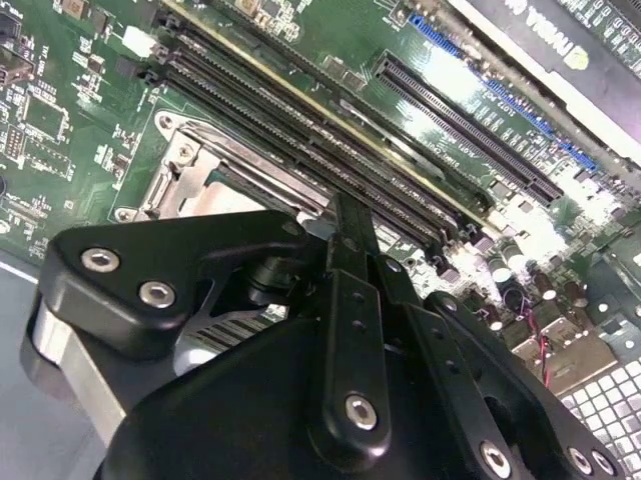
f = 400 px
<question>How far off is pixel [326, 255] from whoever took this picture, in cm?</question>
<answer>The camera is 12.0 centimeters from pixel [326, 255].</answer>
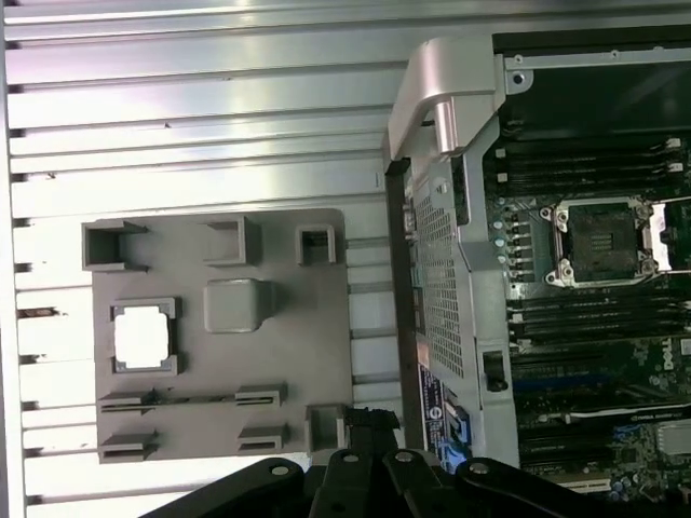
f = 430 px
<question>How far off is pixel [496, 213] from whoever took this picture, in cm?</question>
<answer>The camera is 36.2 centimeters from pixel [496, 213].</answer>
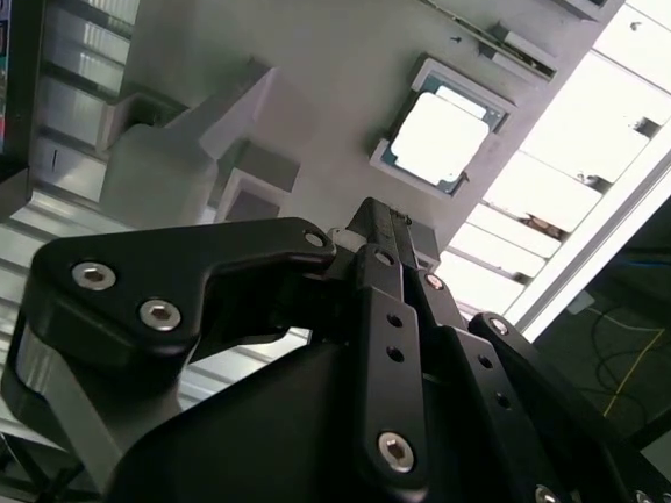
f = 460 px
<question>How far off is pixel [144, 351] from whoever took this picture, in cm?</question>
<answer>The camera is 6.8 centimeters from pixel [144, 351].</answer>
